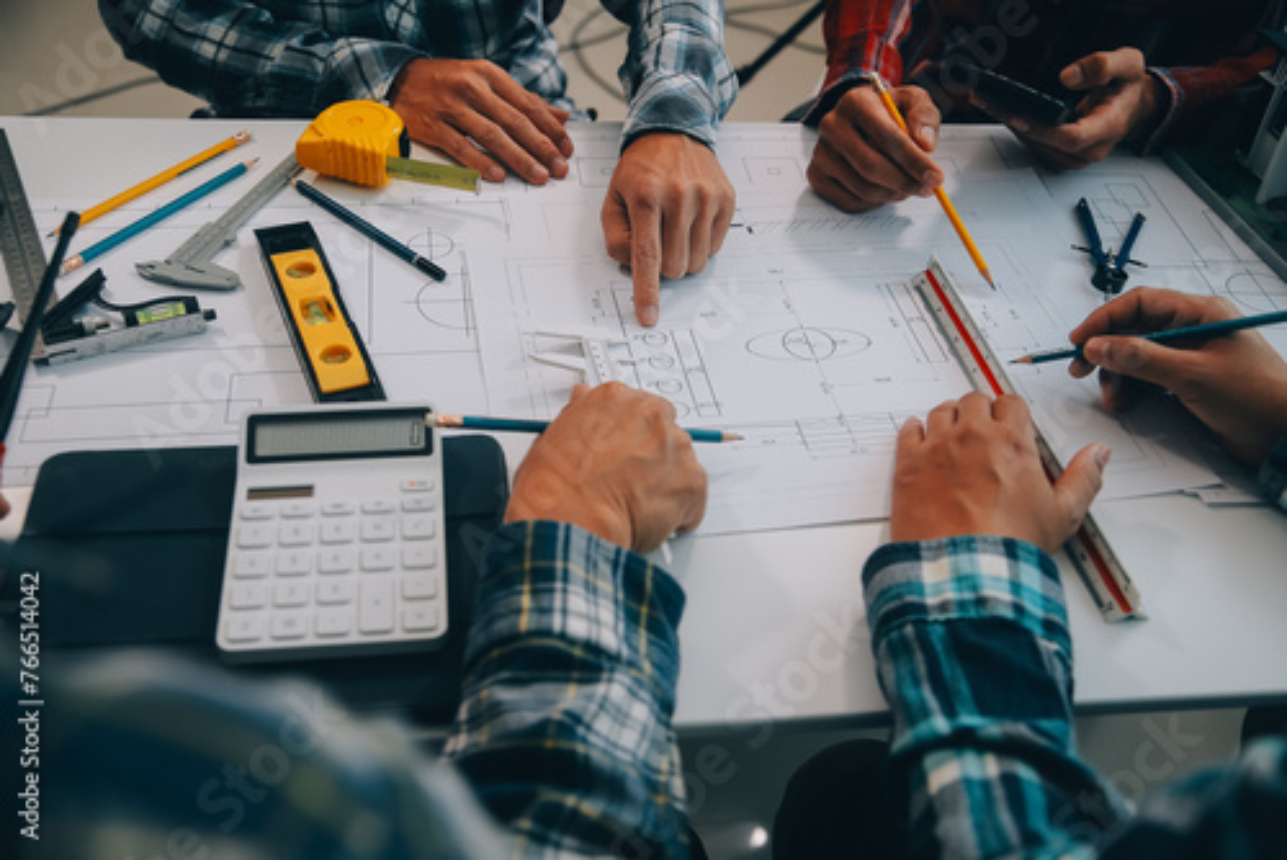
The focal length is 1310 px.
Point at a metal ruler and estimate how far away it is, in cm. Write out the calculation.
Pixel: (999, 384)
Opposite edges: (927, 269), (1131, 616)
Span in pixels = √((1131 - 927)² + (616 - 269)²) = 403 px
True span ≈ 23.7 cm
Depth = focal length · true span / span in pixels = 1310 · 23.7 / 403 = 77.0 cm
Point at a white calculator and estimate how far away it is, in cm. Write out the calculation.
Pixel: (335, 534)
Opposite edges: (302, 657), (369, 402)
Span in pixels = √((369 - 302)² + (657 - 402)²) = 264 px
True span ≈ 12.8 cm
Depth = focal length · true span / span in pixels = 1310 · 12.8 / 264 = 63.5 cm
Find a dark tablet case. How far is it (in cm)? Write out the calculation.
Pixel: (178, 544)
Opposite edges: (19, 544), (472, 596)
Span in pixels = √((472 - 19)² + (596 - 544)²) = 456 px
True span ≈ 21.8 cm
Depth = focal length · true span / span in pixels = 1310 · 21.8 / 456 = 62.6 cm
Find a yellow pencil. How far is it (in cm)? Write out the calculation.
Pixel: (938, 189)
Opposite edges: (873, 75), (994, 287)
Span in pixels = √((994 - 873)² + (287 - 75)²) = 244 px
True span ≈ 16.0 cm
Depth = focal length · true span / span in pixels = 1310 · 16.0 / 244 = 85.9 cm
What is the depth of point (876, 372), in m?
0.78
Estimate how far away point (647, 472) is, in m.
0.67
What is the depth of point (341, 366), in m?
0.72
